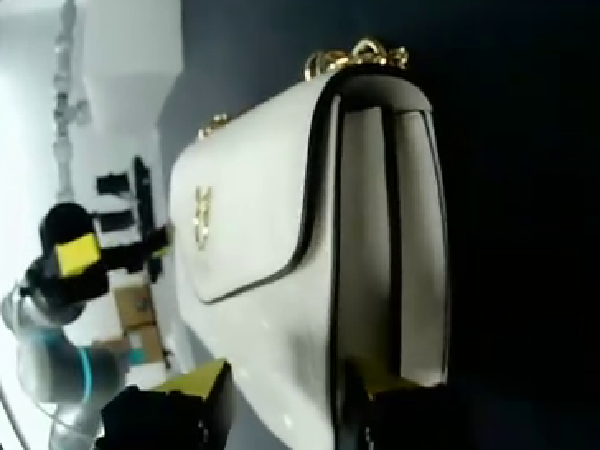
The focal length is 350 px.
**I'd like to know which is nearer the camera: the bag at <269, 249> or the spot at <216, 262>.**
the bag at <269, 249>

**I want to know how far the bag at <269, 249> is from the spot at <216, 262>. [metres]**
about 0.054m

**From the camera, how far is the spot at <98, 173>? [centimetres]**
about 225.4cm

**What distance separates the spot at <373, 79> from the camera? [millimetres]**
about 102mm

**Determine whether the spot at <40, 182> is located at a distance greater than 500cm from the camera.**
nope

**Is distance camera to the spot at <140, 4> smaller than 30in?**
yep

